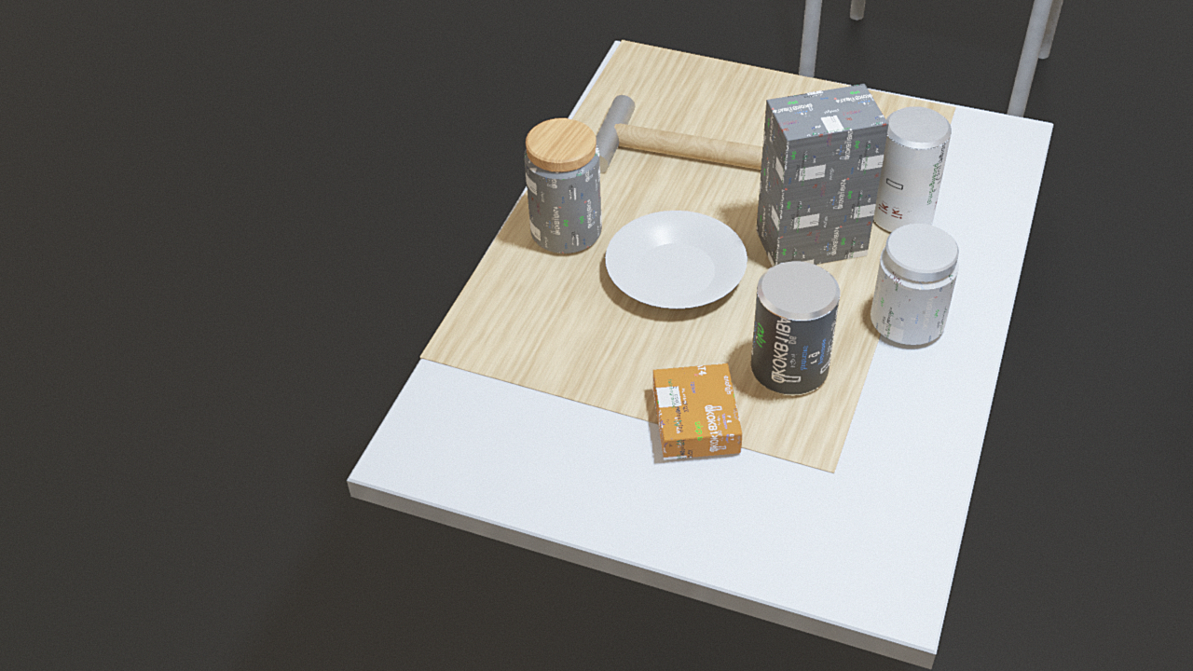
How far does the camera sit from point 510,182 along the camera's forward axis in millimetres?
2461

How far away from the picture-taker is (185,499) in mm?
1989

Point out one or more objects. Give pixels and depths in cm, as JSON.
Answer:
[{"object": "jar", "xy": [915, 283], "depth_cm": 123.3}, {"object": "box", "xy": [696, 411], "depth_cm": 121.0}]

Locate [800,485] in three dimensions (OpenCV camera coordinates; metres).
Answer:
(0.180, 0.132, 1.187)

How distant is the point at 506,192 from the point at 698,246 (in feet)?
3.600

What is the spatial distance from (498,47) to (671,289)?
153.0 centimetres

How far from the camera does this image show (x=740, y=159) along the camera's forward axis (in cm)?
146.8

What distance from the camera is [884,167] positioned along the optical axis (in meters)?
1.356

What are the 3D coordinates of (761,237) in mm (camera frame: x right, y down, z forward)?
(172, -102, 1393)

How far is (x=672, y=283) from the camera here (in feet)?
4.450

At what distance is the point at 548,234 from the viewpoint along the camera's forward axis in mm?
1375

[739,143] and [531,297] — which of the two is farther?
[739,143]

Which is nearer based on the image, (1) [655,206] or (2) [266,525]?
(1) [655,206]

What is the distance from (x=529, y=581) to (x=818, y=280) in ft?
2.725

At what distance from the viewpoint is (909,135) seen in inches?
51.99

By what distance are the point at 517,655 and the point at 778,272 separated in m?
0.806

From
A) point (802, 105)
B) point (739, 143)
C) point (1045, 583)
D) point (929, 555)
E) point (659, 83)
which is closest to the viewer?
point (929, 555)

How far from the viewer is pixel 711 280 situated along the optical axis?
4.453ft
